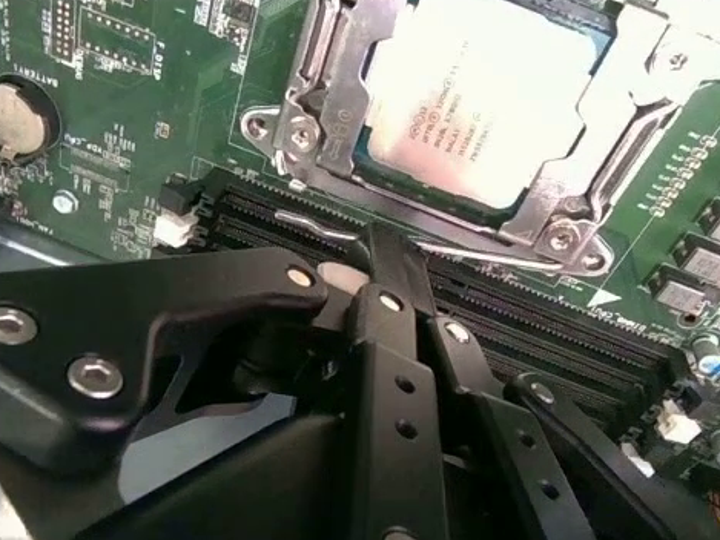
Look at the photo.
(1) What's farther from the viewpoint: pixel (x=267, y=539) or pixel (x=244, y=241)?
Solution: pixel (x=244, y=241)
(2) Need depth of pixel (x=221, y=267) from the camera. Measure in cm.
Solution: approximately 10.6 centimetres
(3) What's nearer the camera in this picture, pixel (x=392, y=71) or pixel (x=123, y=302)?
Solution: pixel (x=123, y=302)
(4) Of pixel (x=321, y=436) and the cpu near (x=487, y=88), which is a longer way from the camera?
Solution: the cpu near (x=487, y=88)
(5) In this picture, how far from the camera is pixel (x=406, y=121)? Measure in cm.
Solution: approximately 14.3 centimetres
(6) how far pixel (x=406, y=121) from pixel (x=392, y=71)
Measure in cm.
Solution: approximately 1.2 centimetres
